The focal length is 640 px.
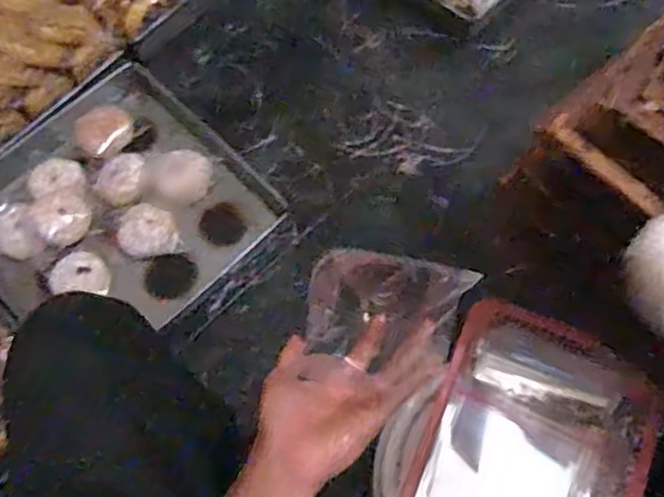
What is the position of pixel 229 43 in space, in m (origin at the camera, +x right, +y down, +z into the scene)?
(-0.194, -0.383, 1.195)

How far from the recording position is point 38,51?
3.366ft

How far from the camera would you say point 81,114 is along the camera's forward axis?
1098mm

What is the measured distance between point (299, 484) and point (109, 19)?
94.9cm

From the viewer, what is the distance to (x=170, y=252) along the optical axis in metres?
1.023

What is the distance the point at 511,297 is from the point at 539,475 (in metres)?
0.178

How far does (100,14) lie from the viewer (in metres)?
1.074

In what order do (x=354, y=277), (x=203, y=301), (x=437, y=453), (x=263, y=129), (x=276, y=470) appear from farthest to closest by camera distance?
(x=263, y=129) → (x=203, y=301) → (x=437, y=453) → (x=354, y=277) → (x=276, y=470)

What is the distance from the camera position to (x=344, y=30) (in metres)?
1.229

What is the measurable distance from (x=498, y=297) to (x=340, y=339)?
0.263m

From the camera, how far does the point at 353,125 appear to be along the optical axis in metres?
1.129

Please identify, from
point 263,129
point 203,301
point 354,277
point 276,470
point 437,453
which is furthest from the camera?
point 263,129

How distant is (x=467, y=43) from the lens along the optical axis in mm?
1165

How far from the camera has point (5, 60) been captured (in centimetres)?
100.1

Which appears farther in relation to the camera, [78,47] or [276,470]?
[78,47]

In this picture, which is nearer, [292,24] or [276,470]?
[276,470]

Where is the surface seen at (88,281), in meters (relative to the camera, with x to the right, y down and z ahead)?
(-0.383, 0.053, 0.992)

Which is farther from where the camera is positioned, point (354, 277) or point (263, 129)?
point (263, 129)

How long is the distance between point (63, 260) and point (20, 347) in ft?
0.618

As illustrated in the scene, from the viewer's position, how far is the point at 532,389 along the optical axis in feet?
2.159

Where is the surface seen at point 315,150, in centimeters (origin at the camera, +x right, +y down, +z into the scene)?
(-2.9, -16.8, 110.0)

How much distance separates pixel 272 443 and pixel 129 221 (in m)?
0.694

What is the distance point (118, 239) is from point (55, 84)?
0.295 meters
